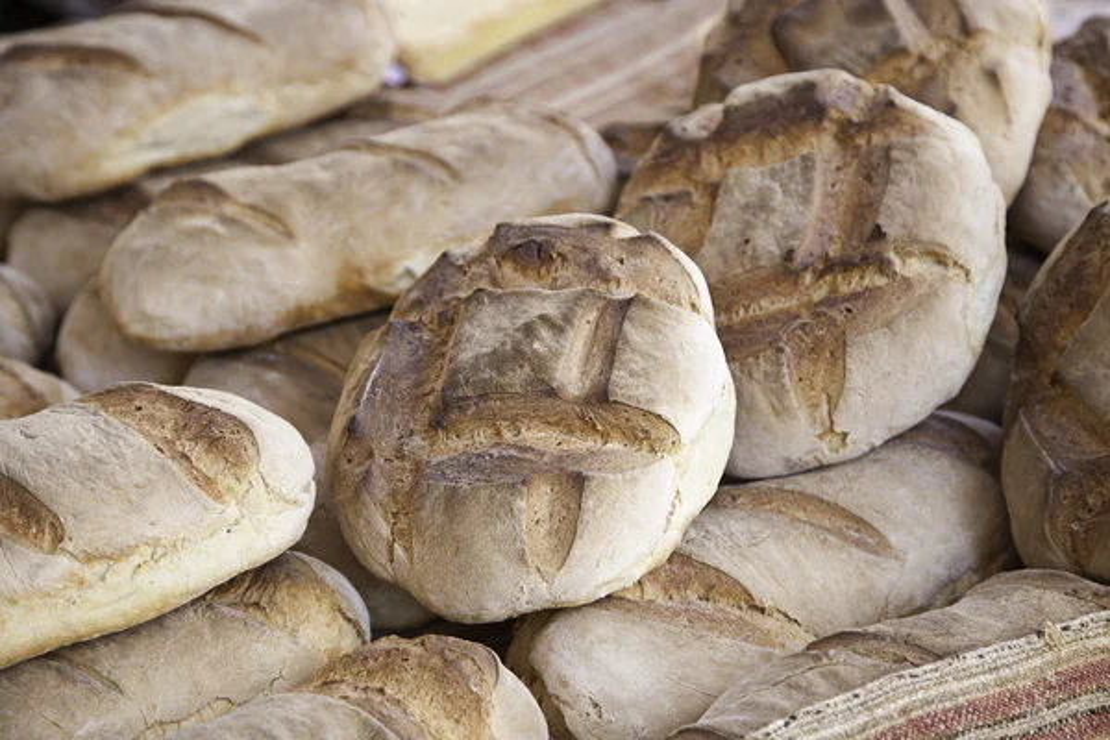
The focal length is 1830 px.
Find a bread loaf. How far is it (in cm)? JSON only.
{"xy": [341, 226], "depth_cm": 120.4}
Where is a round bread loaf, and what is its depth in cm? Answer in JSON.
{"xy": [829, 259], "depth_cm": 107.8}
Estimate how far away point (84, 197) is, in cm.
135.0
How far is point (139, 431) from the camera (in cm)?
97.7
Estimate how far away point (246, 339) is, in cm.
121.1
